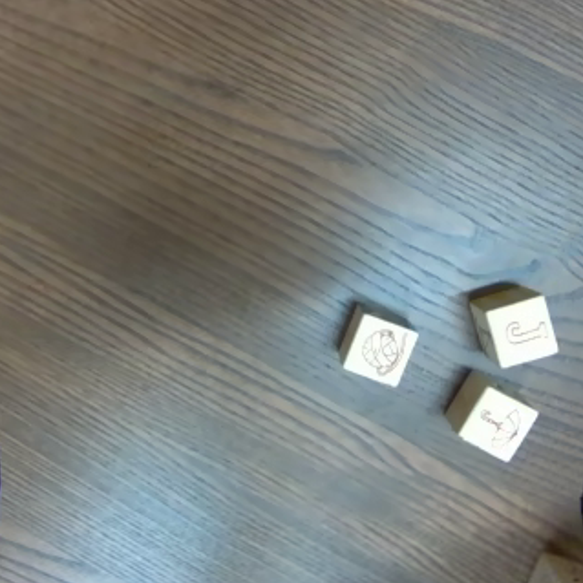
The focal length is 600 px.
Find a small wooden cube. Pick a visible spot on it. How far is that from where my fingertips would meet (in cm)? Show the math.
Where the fingertips would meet: at (262, 474), depth ~ 9.5 cm
Small wooden cube: at (510, 311), depth ~ 28.9 cm
Forward = object depth - fingertip depth = 28.9 - 9.5 = 19.4 cm
Right of the fingertips ~ 11.9 cm
Down from the fingertips ~ -1.1 cm
Distance = sqrt(forward**2 + right**2 + down**2) = sqrt(19.4**2 + 11.9**2 + (-1.1)**2) = 22.8 cm
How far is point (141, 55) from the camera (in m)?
0.313
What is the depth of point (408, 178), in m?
0.314
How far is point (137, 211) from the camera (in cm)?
32.3
